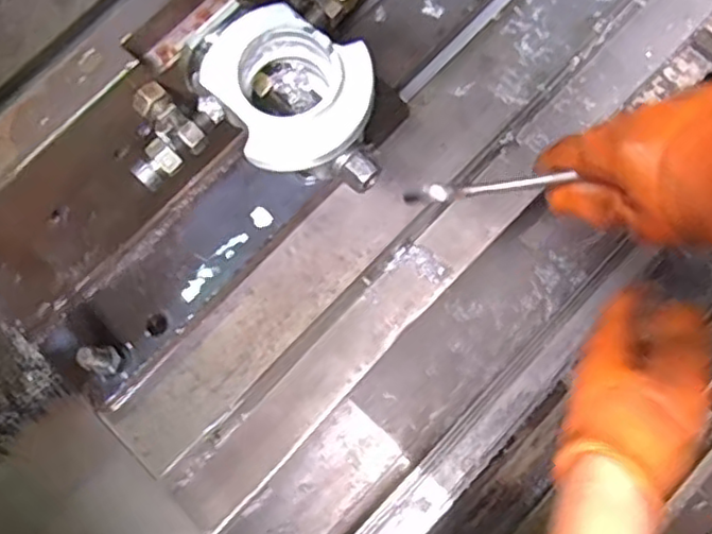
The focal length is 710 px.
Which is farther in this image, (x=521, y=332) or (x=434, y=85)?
(x=521, y=332)

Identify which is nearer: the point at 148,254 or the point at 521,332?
the point at 148,254

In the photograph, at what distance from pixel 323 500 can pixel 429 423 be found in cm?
17.4

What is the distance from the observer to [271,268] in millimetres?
664

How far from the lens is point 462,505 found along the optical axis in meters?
1.112

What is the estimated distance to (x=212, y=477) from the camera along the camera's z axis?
2.283ft

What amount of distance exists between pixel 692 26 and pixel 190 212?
627 mm

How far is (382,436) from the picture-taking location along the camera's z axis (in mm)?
935

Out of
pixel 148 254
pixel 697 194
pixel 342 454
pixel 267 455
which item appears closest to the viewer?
pixel 697 194

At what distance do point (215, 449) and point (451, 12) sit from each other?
0.505 m

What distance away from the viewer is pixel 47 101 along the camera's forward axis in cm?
46.2

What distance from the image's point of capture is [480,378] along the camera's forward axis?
3.173 feet

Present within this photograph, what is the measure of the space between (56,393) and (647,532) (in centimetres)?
56.1

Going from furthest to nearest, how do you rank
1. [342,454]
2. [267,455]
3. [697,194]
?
[342,454]
[267,455]
[697,194]

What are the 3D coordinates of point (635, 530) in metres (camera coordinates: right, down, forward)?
(0.149, 0.140, 0.377)

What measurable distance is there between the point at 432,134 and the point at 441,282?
6.17 inches

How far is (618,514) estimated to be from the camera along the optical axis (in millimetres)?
384

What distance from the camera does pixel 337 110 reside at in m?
0.464

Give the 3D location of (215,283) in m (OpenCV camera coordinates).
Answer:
(-0.129, 0.016, 0.650)

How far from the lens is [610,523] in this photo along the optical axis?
15.04 inches

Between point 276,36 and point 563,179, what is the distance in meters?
0.206

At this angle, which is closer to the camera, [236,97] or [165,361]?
[236,97]

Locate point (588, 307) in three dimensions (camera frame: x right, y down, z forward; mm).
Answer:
(330, 57, 1006)
